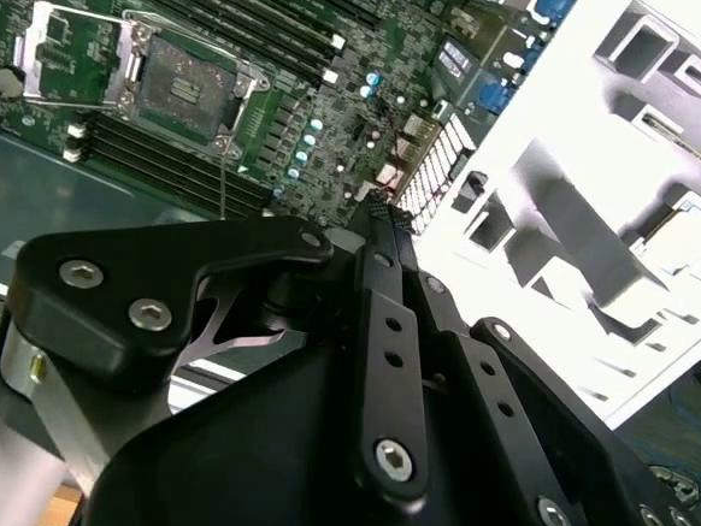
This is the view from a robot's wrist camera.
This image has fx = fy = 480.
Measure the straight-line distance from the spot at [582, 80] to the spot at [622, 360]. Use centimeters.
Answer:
29.2 cm.
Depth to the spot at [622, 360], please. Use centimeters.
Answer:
48.1 cm.
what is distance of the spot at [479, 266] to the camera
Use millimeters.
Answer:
425 mm.
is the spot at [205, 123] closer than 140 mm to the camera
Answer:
No.
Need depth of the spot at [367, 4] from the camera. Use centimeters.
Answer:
29.8 cm.
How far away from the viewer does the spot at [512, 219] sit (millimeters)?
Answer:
393 mm.
